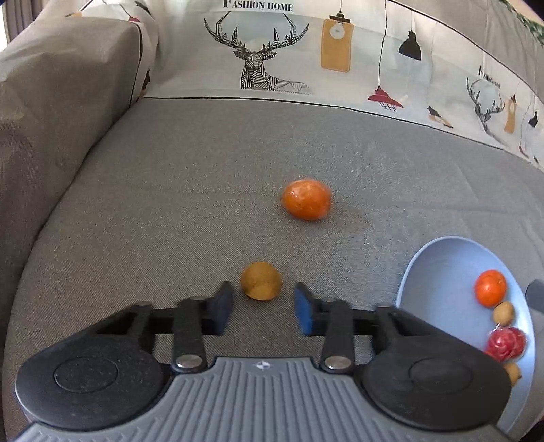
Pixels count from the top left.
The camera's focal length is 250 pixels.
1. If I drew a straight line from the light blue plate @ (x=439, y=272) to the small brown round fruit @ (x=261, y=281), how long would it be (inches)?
6.2 inches
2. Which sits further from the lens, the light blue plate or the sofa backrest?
the sofa backrest
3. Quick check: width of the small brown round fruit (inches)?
1.1 inches
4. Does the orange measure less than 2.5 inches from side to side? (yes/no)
yes
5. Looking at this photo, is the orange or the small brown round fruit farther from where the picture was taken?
the orange
